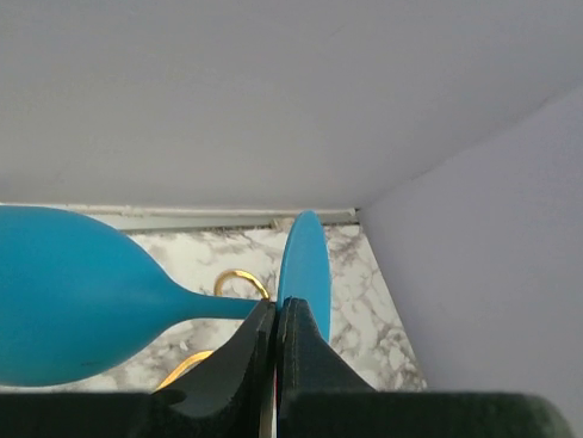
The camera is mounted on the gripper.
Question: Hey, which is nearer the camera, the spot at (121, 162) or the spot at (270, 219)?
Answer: the spot at (121, 162)

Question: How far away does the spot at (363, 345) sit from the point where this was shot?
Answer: 0.794 meters

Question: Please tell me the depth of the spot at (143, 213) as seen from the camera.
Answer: 0.597 meters

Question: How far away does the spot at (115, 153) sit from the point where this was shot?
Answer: 0.471 meters

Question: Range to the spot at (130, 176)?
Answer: 0.526 meters

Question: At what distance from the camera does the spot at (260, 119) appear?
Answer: 0.513 meters

